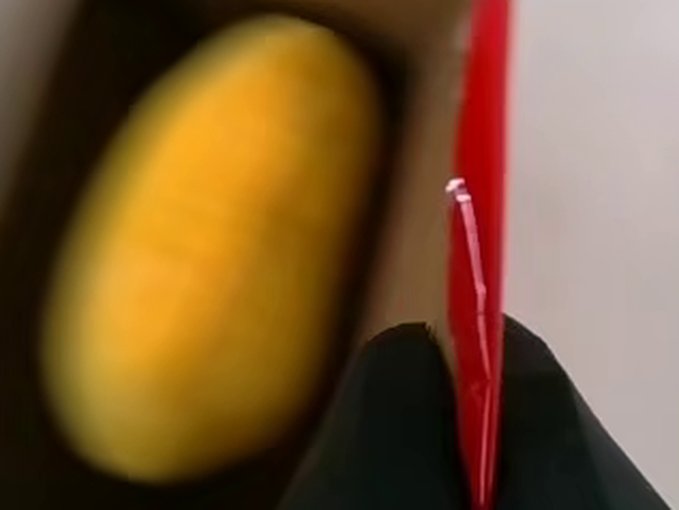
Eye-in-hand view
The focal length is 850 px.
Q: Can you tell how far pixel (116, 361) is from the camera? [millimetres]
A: Around 165 millimetres.
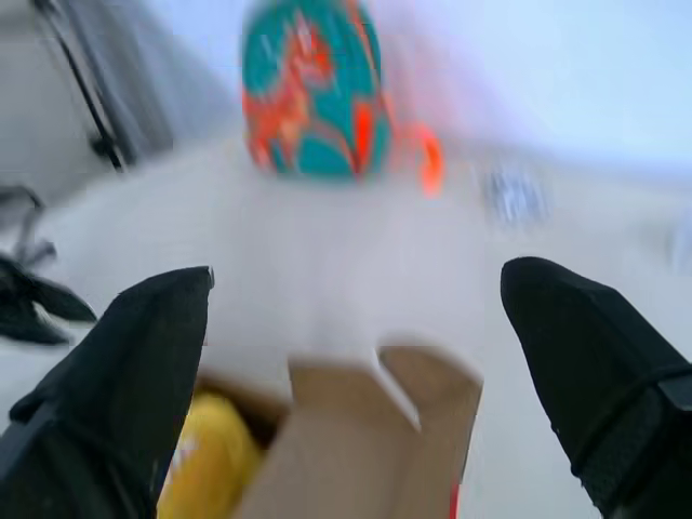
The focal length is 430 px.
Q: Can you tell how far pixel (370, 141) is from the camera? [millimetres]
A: Around 609 millimetres.
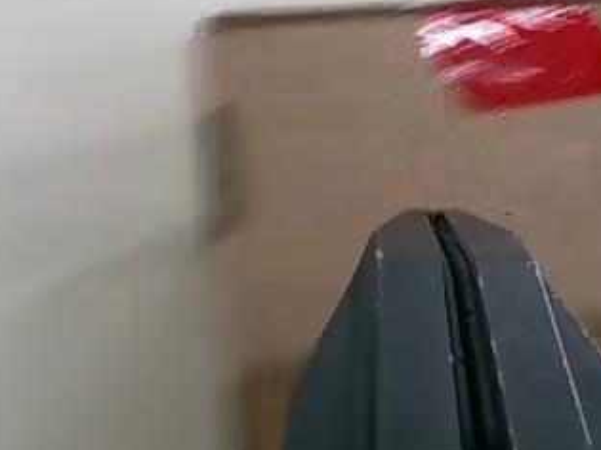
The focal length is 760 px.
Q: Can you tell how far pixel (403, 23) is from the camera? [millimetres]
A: Around 159 millimetres.
